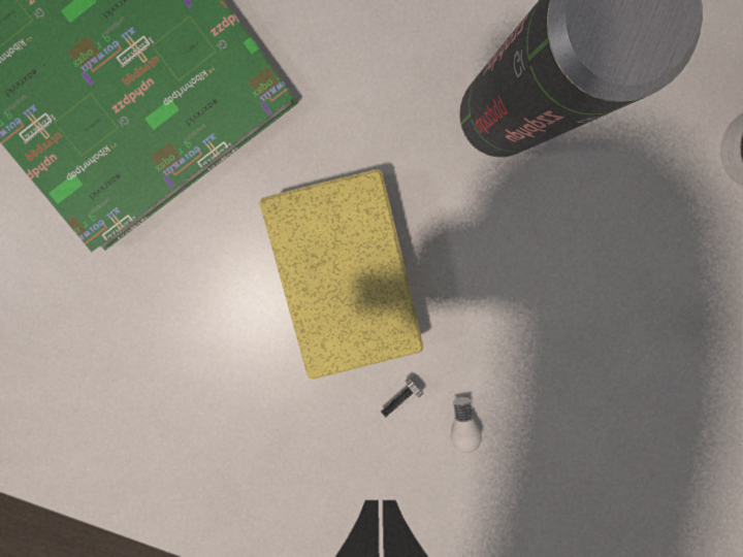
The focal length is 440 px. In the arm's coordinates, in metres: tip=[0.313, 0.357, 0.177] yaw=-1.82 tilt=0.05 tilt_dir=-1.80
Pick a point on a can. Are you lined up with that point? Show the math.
Can: at (576, 68)
Spot straight below the gripper: (366, 356)
Error right in the image ≈ 0.070 m
Error up in the image ≈ 0.126 m
Image right, in the arm's axes = (cos(yaw), sin(yaw)) = (cos(-1.82), sin(-1.82)) = (-0.247, -0.969)
Image up, in the arm's axes = (-sin(yaw), cos(yaw)) = (0.969, -0.247)
Move = error right × image right + error up × image up = 0.070 × (-0.247, -0.969) + 0.126 × (0.969, -0.247) = (0.105, -0.099) m
Goal = tip + move = (0.313, 0.357) + (0.105, -0.099) = (0.418, 0.258) m
Distance to move = √(0.105² + (-0.099)²) = 0.144 m
Lined up (within 0.02 m)? 0.144 ≥ 0.02, so no
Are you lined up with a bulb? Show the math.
Bulb: at (464, 427)
Spot straight below the gripper: (366, 356)
Error right in the image ≈ 0.063 m
Error up in the image ≈ -0.055 m
Image right, in the arm's axes = (cos(yaw), sin(yaw)) = (cos(-1.82), sin(-1.82)) = (-0.247, -0.969)
Image up, in the arm's axes = (-sin(yaw), cos(yaw)) = (0.969, -0.247)
Move = error right × image right + error up × image up = 0.063 × (-0.247, -0.969) + (-0.055) × (0.969, -0.247) = (-0.069, -0.047) m
Goal = tip + move = (0.313, 0.357) + (-0.069, -0.047) = (0.244, 0.310) m
Distance to move = √((-0.069)² + (-0.047)²) = 0.083 m
Lined up (within 0.02 m)? 0.083 ≥ 0.02, so no
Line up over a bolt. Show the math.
Bolt: at (402, 396)
Spot straight below the gripper: (366, 356)
Error right in the image ≈ 0.024 m
Error up in the image ≈ -0.036 m
Image right, in the arm's axes = (cos(yaw), sin(yaw)) = (cos(-1.82), sin(-1.82)) = (-0.247, -0.969)
Image up, in the arm's axes = (-sin(yaw), cos(yaw)) = (0.969, -0.247)
Move = error right × image right + error up × image up = 0.024 × (-0.247, -0.969) + (-0.036) × (0.969, -0.247) = (-0.041, -0.014) m
Goal = tip + move = (0.313, 0.357) + (-0.041, -0.014) = (0.272, 0.343) m
Distance to move = √((-0.041)² + (-0.014)²) = 0.043 m
Lined up before moving (within 0.02 m)? 0.043 ≥ 0.02, so no
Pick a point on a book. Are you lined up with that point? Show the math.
Book: at (128, 102)
Spot straight below the gripper: (366, 356)
Error right in the image ≈ -0.134 m
Error up in the image ≈ 0.149 m
Image right, in the arm's axes = (cos(yaw), sin(yaw)) = (cos(-1.82), sin(-1.82)) = (-0.247, -0.969)
Image up, in the arm's axes = (-sin(yaw), cos(yaw)) = (0.969, -0.247)
Move = error right × image right + error up × image up = -0.134 × (-0.247, -0.969) + 0.149 × (0.969, -0.247) = (0.177, 0.093) m
Goal = tip + move = (0.313, 0.357) + (0.177, 0.093) = (0.490, 0.450) m
Distance to move = √(0.177² + 0.093²) = 0.200 m
Lined up (within 0.02 m)? 0.200 ≥ 0.02, so no
